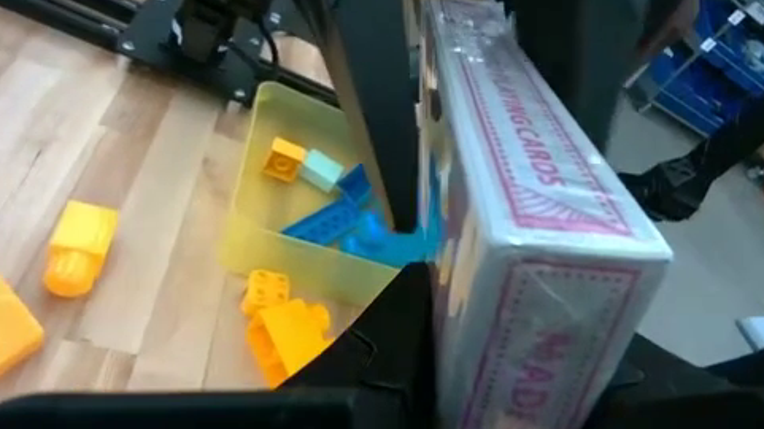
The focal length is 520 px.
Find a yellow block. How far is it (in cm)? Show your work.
Location: (84, 228)
Edge pixels: (62, 296), (92, 206)
Size in the image = sqrt((92 - 62)^2 + (296 - 206)^2) = 95 px
Actual size: about 6.1 cm
Distance = focal length * actual size / size in the image = 520 * 6.1 / 95 = 33.4 cm
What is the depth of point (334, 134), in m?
0.551
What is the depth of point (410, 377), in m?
0.061
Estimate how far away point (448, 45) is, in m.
0.100
